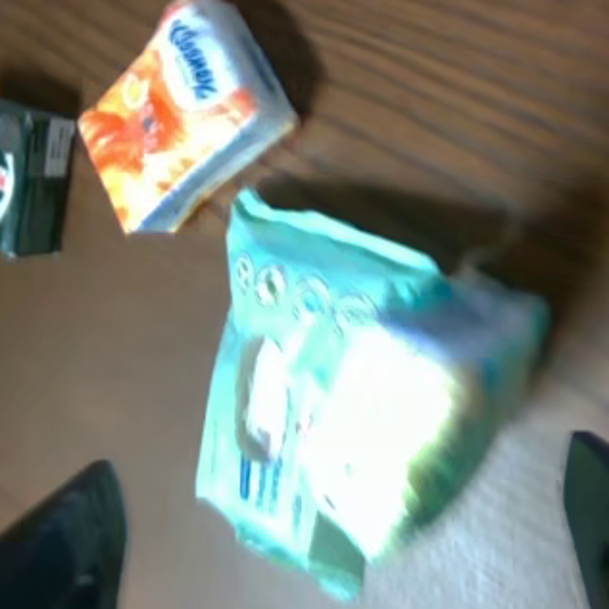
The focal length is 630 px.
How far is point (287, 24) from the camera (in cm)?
21.6
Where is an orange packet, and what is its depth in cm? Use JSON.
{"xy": [194, 112], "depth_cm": 19.8}
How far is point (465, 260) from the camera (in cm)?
19.2
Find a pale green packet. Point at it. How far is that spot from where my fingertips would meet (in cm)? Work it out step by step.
Where the fingertips would meet: pixel (321, 498), depth ~ 9.5 cm
Pale green packet: pixel (364, 341), depth ~ 13.4 cm
Ahead = object depth - fingertip depth = 13.4 - 9.5 = 3.9 cm
Right of the fingertips ~ 0.9 cm
Down from the fingertips ~ -2.0 cm
Distance = sqrt(ahead**2 + right**2 + down**2) = sqrt(3.9**2 + 0.9**2 + (-2.0)**2) = 4.5 cm
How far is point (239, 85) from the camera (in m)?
0.196
